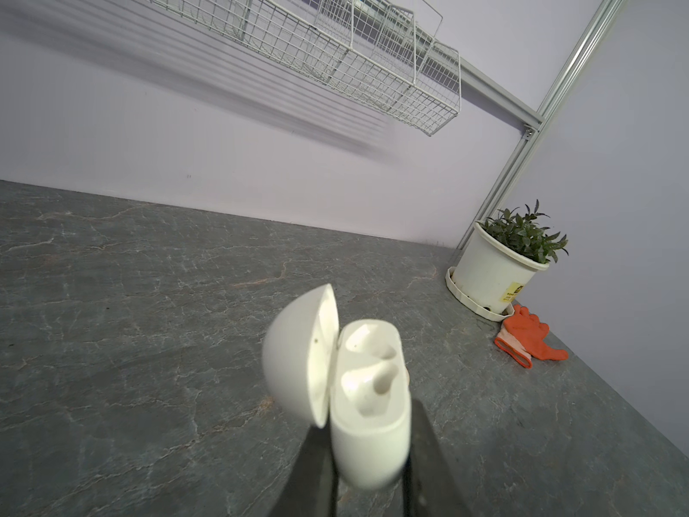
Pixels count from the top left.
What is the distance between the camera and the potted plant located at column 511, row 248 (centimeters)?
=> Maybe 57.5 cm.
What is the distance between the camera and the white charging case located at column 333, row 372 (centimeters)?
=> Maybe 8.1 cm.
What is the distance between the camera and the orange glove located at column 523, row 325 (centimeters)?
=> Maybe 61.3 cm.
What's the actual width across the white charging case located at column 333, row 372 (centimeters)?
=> Maybe 3.3 cm.
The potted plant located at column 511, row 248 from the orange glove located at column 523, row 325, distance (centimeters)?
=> Roughly 16.2 cm in a straight line.
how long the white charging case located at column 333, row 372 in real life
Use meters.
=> That's around 0.047 m.
